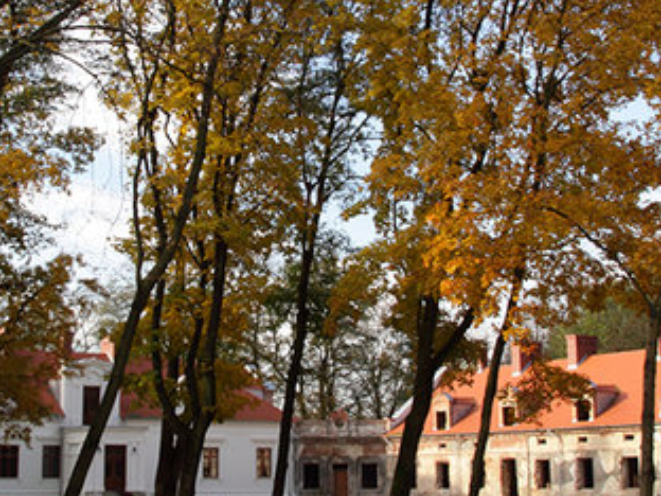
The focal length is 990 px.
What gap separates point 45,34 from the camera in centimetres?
1174

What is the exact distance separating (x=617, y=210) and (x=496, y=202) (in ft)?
4.60

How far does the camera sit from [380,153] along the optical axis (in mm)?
17322

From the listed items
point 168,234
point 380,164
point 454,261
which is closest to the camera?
point 454,261

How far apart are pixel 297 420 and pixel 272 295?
100 ft

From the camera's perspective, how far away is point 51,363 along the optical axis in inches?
1027

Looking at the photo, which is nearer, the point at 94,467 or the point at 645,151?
the point at 645,151

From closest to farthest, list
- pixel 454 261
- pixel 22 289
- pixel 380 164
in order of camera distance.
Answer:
1. pixel 454 261
2. pixel 380 164
3. pixel 22 289

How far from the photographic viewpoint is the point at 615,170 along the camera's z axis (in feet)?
42.3

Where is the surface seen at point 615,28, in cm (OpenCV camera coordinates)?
(364, -283, 1319)

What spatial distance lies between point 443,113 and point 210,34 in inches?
163

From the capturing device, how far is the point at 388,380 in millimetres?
55370

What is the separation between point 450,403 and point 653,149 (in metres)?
35.0

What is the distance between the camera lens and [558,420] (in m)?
41.5

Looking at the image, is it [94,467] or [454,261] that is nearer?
[454,261]

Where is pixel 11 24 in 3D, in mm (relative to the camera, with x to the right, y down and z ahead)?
(-4482, -3151, 13565)

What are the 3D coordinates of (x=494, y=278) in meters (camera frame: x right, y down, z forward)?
(1.98, 0.37, 12.42)

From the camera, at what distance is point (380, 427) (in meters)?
49.6

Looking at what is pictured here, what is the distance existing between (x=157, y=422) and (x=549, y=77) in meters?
35.5

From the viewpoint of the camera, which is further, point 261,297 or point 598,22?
point 261,297

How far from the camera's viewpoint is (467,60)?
13.9 metres

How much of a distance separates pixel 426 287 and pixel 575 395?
4.90 meters

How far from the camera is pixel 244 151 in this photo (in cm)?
1701
